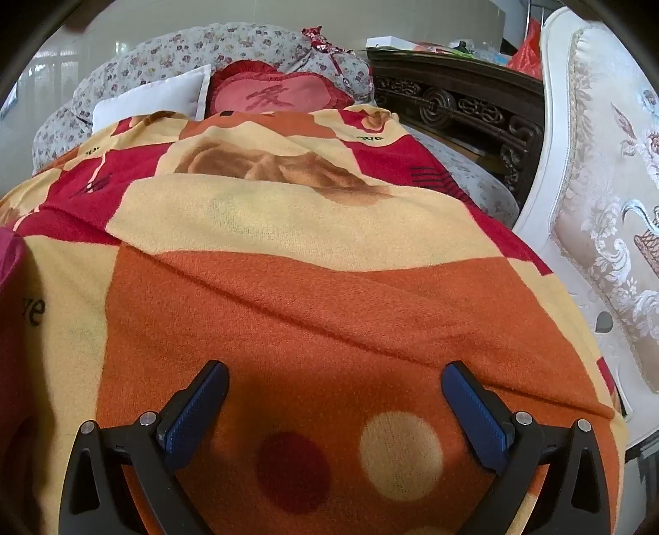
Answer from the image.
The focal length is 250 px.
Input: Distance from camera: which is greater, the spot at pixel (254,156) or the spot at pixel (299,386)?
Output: the spot at pixel (254,156)
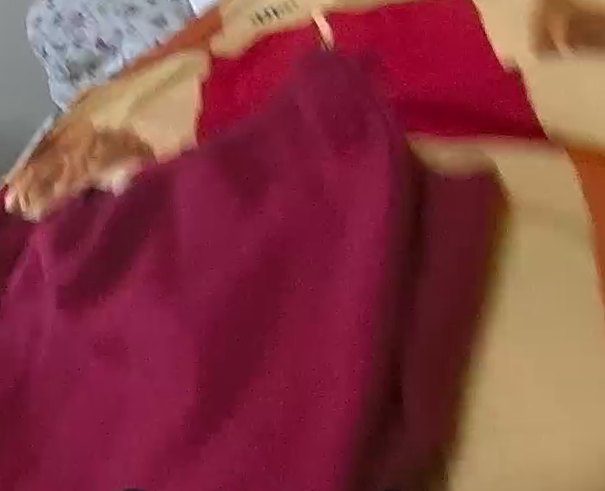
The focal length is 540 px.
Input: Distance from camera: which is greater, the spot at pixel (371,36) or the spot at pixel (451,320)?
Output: the spot at pixel (371,36)
